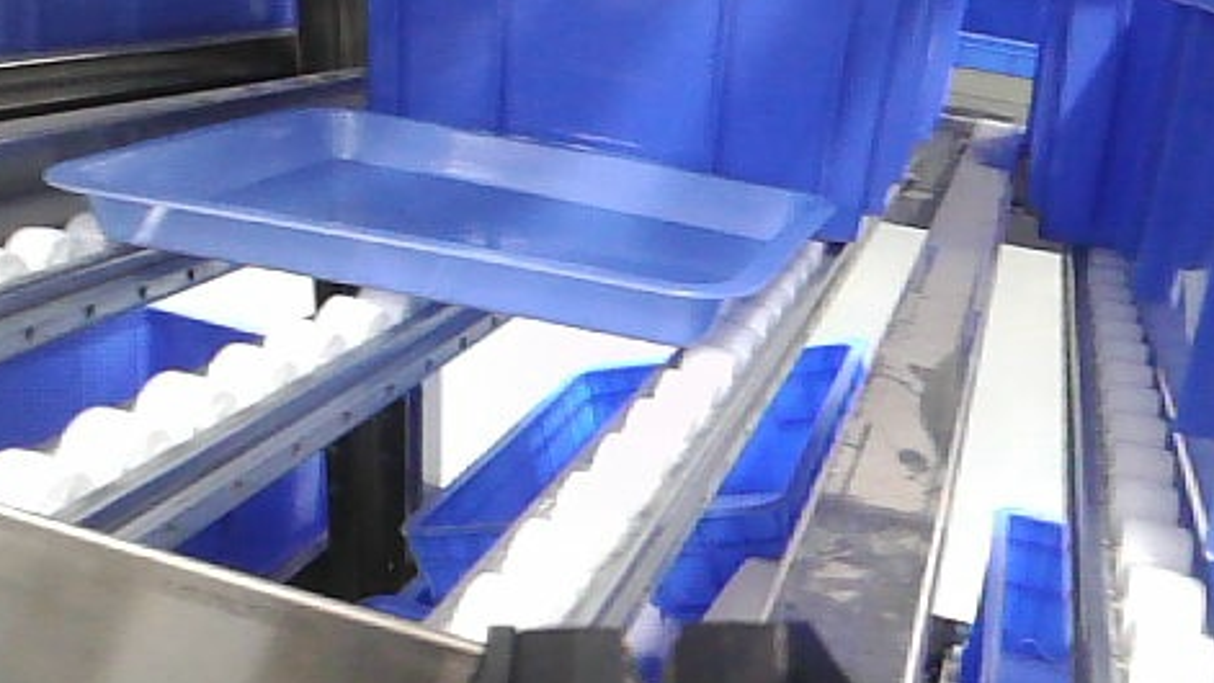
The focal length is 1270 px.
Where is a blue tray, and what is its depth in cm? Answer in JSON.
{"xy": [436, 215], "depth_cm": 65.5}
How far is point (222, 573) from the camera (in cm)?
28.4
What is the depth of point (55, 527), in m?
0.293
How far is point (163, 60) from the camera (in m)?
0.779
